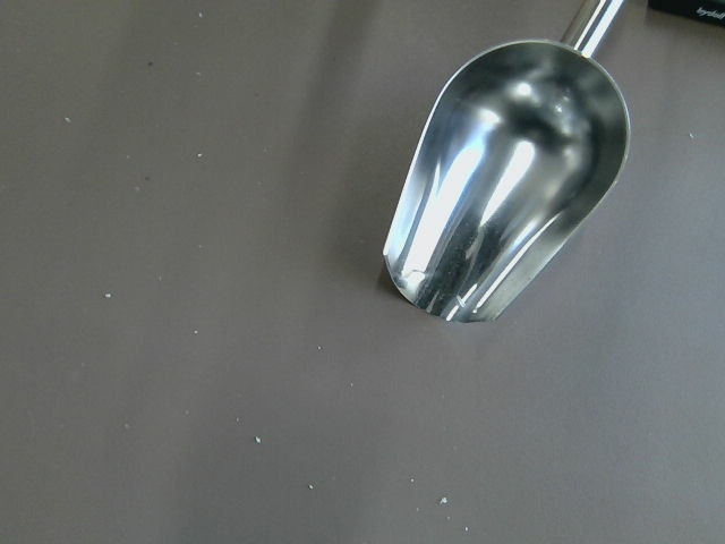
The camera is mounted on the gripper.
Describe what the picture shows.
A shiny metal scoop lies on a dull grey-brown surface dotted with small pale specks, with part of a black object at the top right corner.
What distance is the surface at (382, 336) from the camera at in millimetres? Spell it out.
Two hundred ninety-one millimetres
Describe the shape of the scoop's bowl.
It is a deep, curved trough with a rounded back and an open front.
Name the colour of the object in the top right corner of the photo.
Black
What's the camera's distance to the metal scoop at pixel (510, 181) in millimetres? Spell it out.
Two hundred seventy-seven millimetres
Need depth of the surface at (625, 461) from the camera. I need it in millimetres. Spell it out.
Two hundred seventy-six millimetres
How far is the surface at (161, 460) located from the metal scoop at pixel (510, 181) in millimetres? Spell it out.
Two hundred forty millimetres
